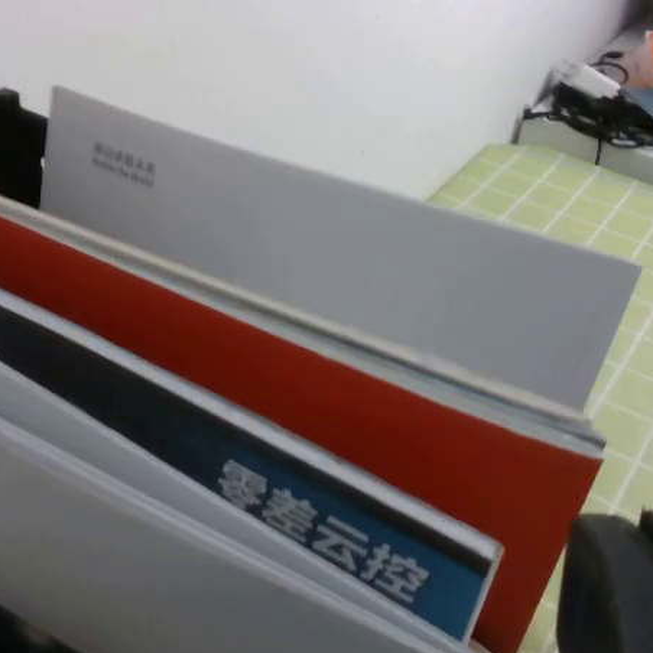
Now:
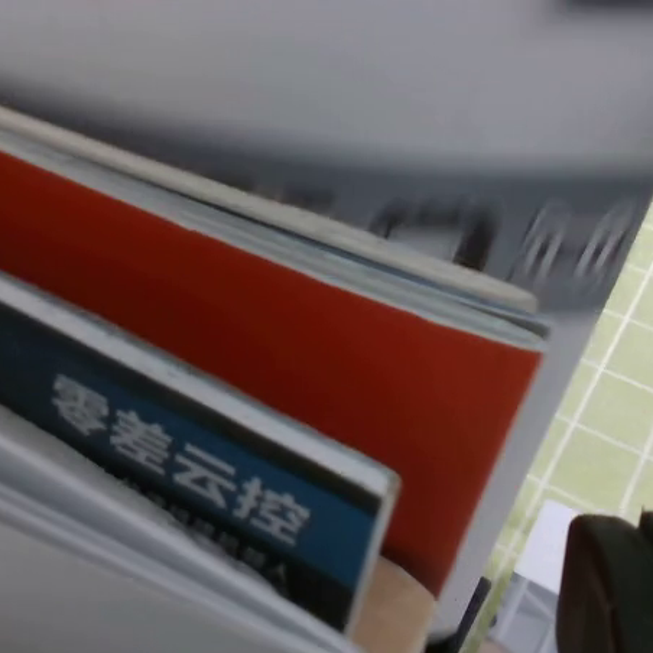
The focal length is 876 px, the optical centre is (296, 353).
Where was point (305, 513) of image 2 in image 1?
[424, 574]
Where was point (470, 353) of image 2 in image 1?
[544, 459]
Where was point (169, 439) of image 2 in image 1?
[315, 512]
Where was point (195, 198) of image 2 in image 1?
[326, 333]
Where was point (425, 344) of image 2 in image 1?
[508, 451]
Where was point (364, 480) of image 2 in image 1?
[477, 547]
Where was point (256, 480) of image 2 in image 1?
[385, 546]
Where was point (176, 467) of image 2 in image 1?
[317, 535]
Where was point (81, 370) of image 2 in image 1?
[249, 457]
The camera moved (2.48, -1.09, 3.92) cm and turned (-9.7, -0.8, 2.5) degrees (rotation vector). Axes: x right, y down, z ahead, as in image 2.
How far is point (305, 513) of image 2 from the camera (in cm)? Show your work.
Match in image 1: (424, 574)
Lens distortion: small
With the camera's turn undone = (424, 574) rotated by (9.7, 0.8, -2.5) degrees = (439, 416)
Parallax in x = 439 - 305 = 134 px
Pixels from centre = 439 - 296 = 143 px
Depth = (focal length · move right - pixels from centre · move ahead) / parallax = (876 · 2.48 - 143 · 3.92) / 134 = (2172.48 - 560.56) / 134 = 1611.92 / 134 = 12.0 cm
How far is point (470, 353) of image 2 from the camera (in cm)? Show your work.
Match in image 1: (544, 459)
Lens distortion: small
With the camera's turn undone = (544, 459) rotated by (9.7, 0.8, -2.5) degrees = (557, 299)
Parallax in x = 557 - 470 = 87 px
Pixels from centre = 557 - 296 = 261 px
Depth = (focal length · move right - pixels from centre · move ahead) / parallax = (876 · 2.48 - 261 · 3.92) / 87 = (2172.48 - 1023.12) / 87 = 1149.36 / 87 = 13.2 cm
